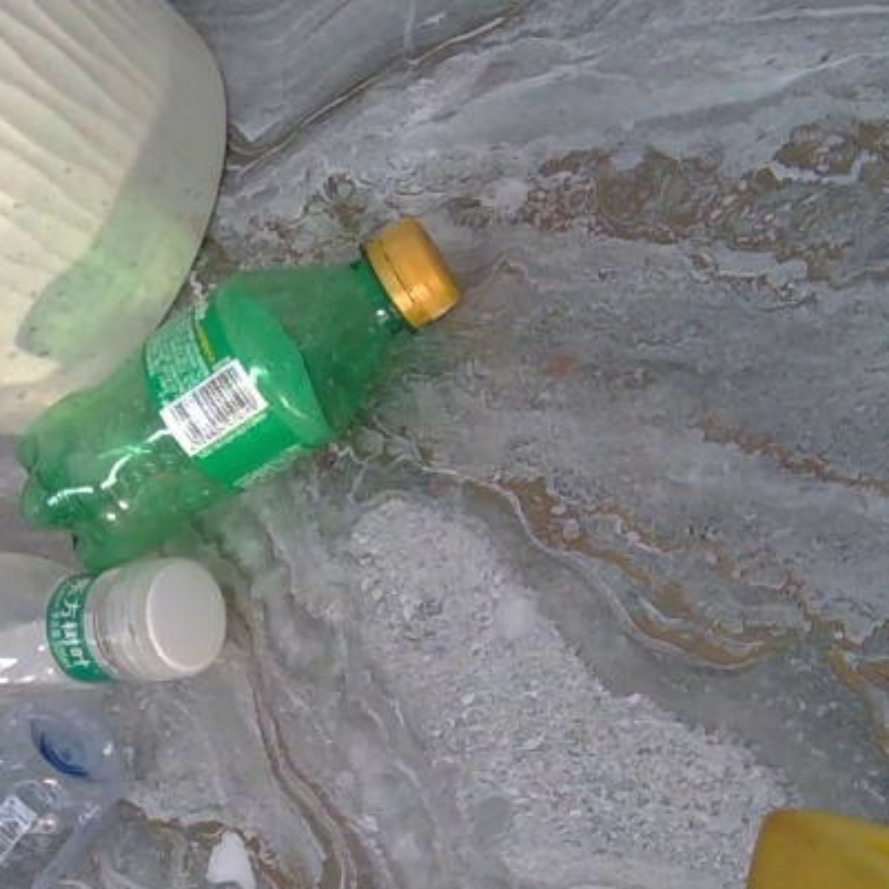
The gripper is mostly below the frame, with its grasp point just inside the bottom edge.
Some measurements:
The white cap at 182,617 is how far from the camera, in inches? Digits only.
=> 11.1
Should the hand be moved left or right to match up with the orange cap at 413,273?
=> right
depth of the orange cap at 413,273
I need it in inches. Digits only.
=> 10.0
How far laterally do the gripper fingers have to travel to be aligned with the white cap at 182,617, in inches?
=> left by 1.7
Before grasping, in my camera's picture, do I need to go up or down to point straight at the orange cap at 413,273?
=> up
